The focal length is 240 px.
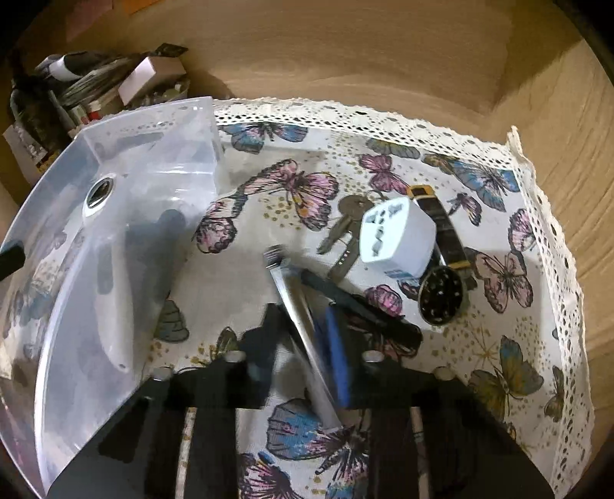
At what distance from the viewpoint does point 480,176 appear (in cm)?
18.0

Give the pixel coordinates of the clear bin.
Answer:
(153, 123)

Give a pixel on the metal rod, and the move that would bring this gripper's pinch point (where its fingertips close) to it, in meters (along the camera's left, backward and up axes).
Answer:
(303, 331), offset (0.000, 0.016, -0.001)

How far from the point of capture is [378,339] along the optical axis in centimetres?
11.7

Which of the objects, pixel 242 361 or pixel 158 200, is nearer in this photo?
pixel 242 361

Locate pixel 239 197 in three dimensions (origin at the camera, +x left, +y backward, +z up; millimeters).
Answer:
(46, -170, 42)

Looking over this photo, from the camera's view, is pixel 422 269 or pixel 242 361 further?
pixel 422 269

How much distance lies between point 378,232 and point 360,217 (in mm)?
41

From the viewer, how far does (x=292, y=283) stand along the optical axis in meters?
0.125

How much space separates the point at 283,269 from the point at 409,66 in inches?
11.19

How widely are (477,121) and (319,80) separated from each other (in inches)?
8.87

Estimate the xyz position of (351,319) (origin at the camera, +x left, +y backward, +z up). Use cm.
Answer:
(-2.8, -12.3, -3.6)

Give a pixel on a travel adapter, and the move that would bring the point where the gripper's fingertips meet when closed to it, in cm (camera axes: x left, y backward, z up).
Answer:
(395, 238), offset (-4.6, 1.8, 4.5)

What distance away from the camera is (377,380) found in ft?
0.223

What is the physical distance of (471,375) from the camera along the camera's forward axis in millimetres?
99

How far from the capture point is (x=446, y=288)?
11.0cm

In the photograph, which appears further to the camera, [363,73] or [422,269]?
[363,73]

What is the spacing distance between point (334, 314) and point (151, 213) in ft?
0.523

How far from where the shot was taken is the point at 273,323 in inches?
4.19

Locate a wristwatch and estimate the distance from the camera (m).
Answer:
(441, 295), 0.112 m

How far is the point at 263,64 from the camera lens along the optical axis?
233 millimetres
